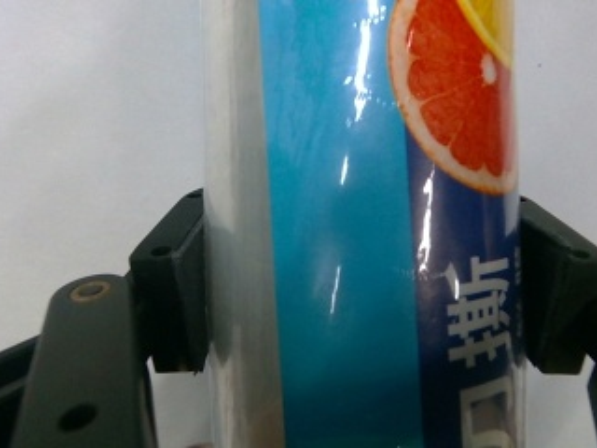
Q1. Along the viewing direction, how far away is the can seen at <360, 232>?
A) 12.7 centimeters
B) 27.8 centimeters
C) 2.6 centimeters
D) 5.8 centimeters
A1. D

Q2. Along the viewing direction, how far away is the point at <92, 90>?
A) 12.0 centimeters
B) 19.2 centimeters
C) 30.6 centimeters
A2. A

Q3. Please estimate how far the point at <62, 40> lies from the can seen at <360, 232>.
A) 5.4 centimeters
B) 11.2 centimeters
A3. B

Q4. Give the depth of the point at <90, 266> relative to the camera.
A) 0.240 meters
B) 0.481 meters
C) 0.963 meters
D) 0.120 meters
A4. D

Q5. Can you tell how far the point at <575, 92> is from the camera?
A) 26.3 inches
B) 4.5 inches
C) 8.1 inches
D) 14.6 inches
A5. B

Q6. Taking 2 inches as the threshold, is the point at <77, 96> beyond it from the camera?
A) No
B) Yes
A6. B

